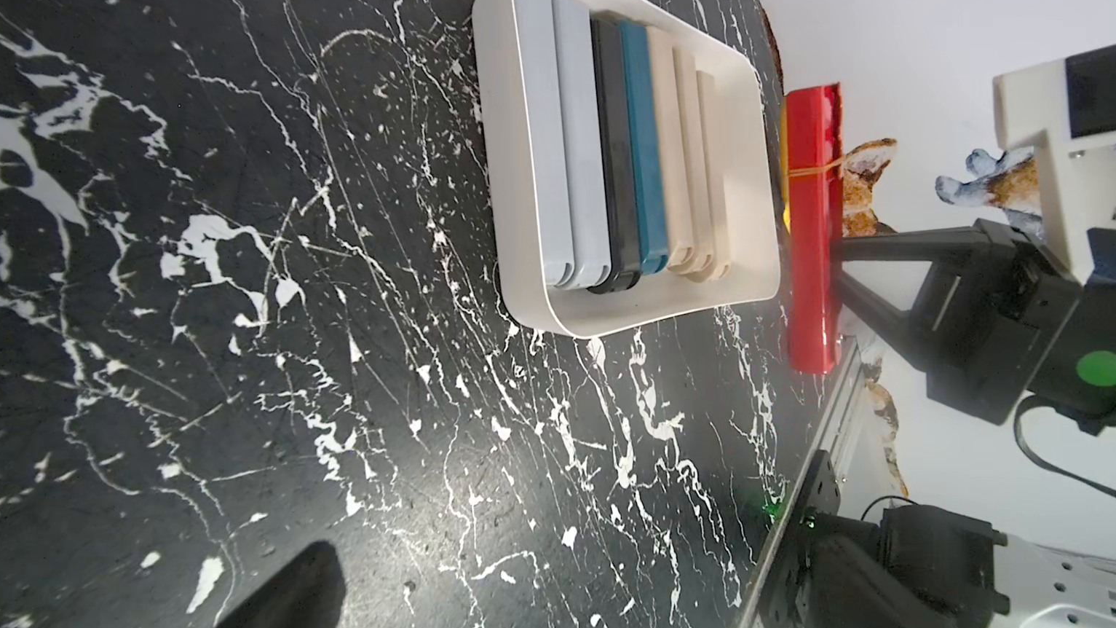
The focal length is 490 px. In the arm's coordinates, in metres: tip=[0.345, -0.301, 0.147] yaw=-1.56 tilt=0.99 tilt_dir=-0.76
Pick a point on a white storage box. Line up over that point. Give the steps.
White storage box: at (512, 189)
Where the gripper would land: (326, 479)
Error right in the image ≈ 0.063 m
Error up in the image ≈ 0.118 m
Image right, in the arm's axes = (cos(yaw), sin(yaw)) = (cos(-1.56), sin(-1.56)) = (0.011, -1.000)
Image up, in the arm's axes = (-sin(yaw), cos(yaw)) = (1.000, 0.011)
Move = error right × image right + error up × image up = 0.063 × (0.011, -1.000) + 0.118 × (1.000, 0.011) = (0.119, -0.062) m
Target = tip + move = (0.345, -0.301) + (0.119, -0.062) = (0.464, -0.363) m
Distance to move = √(0.119² + (-0.062)²) = 0.134 m
Lined up already (within 0.02 m)? 0.134 ≥ 0.02, so no
